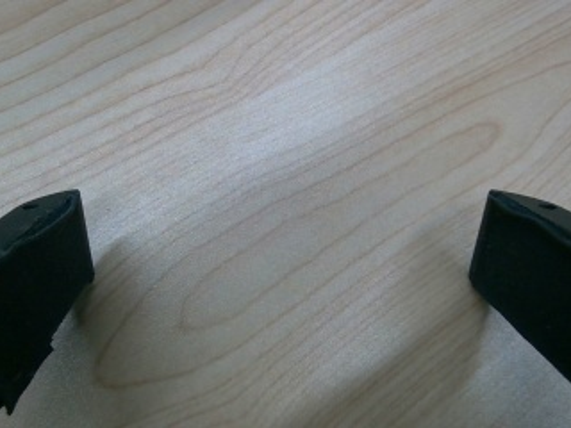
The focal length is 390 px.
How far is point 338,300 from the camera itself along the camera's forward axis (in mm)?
96

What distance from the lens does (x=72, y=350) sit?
0.09 m

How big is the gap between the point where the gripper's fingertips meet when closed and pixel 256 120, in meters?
0.02

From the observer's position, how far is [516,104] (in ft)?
0.41

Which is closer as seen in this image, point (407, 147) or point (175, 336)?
point (175, 336)

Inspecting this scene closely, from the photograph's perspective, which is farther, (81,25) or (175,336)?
(81,25)

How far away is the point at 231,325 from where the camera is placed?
0.09 m

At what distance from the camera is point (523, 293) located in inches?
3.01

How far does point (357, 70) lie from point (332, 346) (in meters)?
0.08

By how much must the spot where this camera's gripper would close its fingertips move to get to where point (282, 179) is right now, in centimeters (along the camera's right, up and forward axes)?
(0.3, 0.5, 0.0)

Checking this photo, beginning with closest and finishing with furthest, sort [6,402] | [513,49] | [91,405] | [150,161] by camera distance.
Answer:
[6,402] < [91,405] < [150,161] < [513,49]

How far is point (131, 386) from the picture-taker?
3.32 inches

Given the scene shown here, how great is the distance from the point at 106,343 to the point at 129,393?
0.01m

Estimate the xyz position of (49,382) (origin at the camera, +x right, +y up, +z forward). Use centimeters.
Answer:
(-5.3, -3.8, 8.3)

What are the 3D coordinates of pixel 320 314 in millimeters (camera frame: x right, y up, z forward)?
(8, -24, 95)

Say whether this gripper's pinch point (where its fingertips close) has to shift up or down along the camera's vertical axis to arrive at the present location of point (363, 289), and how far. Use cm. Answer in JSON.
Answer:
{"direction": "down", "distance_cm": 2.3}

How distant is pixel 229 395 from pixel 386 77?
102 mm

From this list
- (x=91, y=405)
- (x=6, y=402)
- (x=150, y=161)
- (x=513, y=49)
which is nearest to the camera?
(x=6, y=402)

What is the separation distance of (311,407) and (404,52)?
0.360 feet

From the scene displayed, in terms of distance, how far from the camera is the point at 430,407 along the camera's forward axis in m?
0.09

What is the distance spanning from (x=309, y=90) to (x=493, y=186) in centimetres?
6.0

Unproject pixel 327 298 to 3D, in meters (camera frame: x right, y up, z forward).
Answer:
(0.010, -0.021, 0.096)

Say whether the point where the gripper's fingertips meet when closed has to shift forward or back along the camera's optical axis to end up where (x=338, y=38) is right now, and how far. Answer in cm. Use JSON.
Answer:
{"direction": "forward", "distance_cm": 2.2}

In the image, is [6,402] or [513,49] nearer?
[6,402]

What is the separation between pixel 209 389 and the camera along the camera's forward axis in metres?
0.09

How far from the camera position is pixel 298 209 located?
0.344 feet

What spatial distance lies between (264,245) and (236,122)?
39 mm
